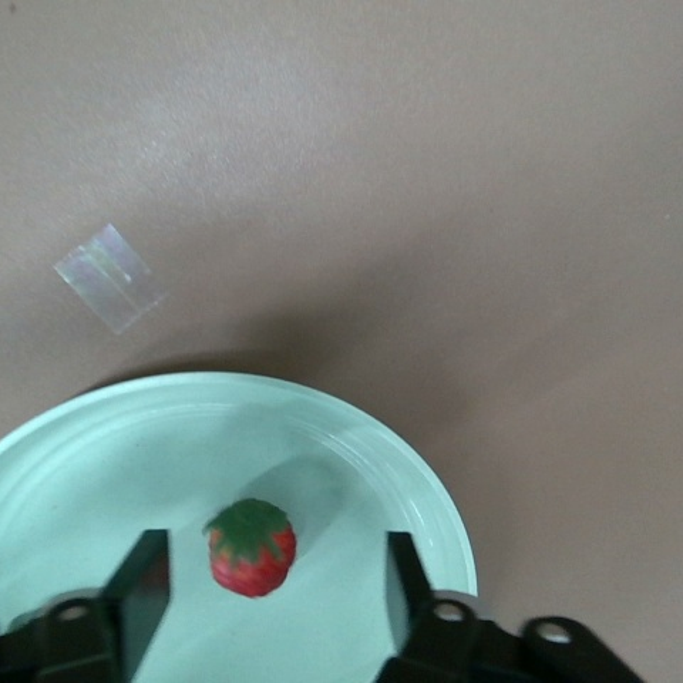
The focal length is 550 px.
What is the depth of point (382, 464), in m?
0.198
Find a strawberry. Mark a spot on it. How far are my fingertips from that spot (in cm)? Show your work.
Where the fingertips would meet: at (277, 556), depth ≈ 16.4 cm
Strawberry: at (252, 537), depth ≈ 18.5 cm
Ahead = object depth - fingertip depth = 18.5 - 16.4 = 2.1 cm
Right of the fingertips ≈ -1.0 cm
Down from the fingertips ≈ 0.2 cm
Total distance = √(ahead² + right² + down²) = √(2.1² + (-1.0)² + 0.2²) = 2.3 cm
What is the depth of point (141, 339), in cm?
19.0
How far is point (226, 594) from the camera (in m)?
0.208
